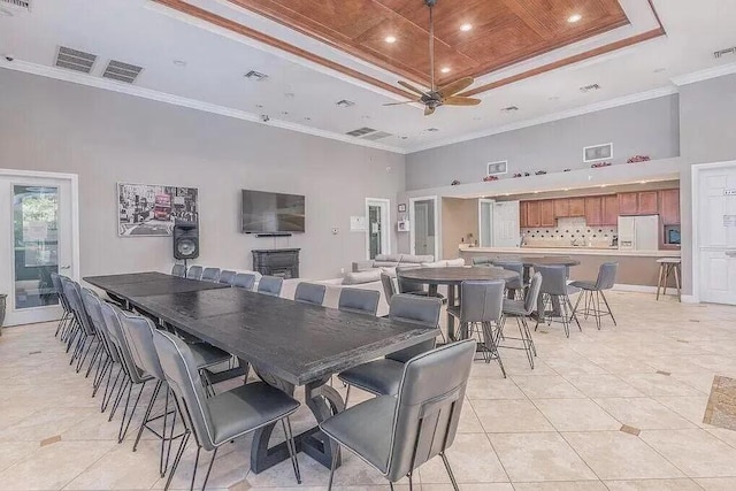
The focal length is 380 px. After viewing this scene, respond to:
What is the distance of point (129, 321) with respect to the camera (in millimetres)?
1975

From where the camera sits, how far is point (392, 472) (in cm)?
139

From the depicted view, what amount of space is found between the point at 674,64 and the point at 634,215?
3.67 m

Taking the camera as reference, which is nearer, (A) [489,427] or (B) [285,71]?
(A) [489,427]

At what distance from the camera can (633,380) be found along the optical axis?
327cm

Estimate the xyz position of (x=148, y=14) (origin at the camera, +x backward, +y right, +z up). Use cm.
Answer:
(-413, -236, 249)

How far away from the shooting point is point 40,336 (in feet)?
16.2

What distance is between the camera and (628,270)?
7871 millimetres

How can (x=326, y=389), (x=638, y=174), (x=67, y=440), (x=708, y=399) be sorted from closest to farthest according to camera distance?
(x=326, y=389) < (x=67, y=440) < (x=708, y=399) < (x=638, y=174)

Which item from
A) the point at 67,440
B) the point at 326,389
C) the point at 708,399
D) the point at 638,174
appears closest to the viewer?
the point at 326,389

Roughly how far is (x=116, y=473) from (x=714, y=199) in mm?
8244

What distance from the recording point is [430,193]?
9.95 meters

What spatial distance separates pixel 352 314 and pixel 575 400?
1831 mm

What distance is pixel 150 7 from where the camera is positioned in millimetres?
4020

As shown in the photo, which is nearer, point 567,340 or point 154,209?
point 567,340

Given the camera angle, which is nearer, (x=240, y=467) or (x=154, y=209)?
(x=240, y=467)

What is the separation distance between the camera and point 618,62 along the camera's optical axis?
5617 mm

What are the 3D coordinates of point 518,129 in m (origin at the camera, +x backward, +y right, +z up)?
(-8.62, 3.37, 2.61)

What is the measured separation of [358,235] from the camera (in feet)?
31.9

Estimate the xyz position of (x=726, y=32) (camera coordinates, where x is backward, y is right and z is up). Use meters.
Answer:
(-4.89, 4.56, 2.71)

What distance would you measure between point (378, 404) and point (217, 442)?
729mm

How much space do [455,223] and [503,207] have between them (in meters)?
1.89

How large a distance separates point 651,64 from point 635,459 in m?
5.95
